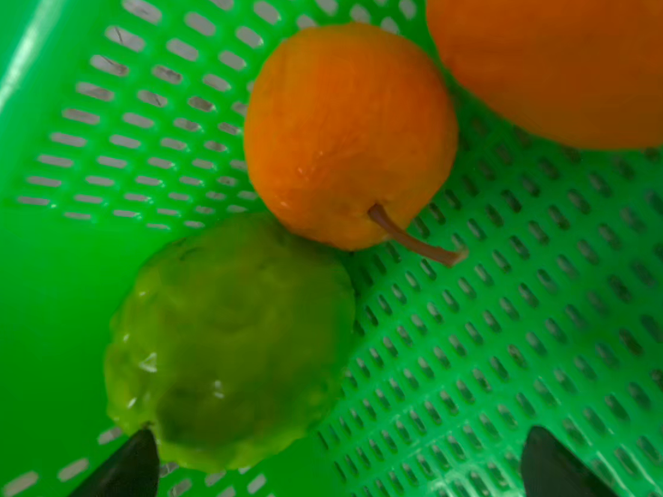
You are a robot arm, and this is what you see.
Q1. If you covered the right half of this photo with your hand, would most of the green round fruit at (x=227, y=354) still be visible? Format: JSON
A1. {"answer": "yes"}

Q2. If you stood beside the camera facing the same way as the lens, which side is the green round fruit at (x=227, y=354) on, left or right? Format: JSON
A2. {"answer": "left"}

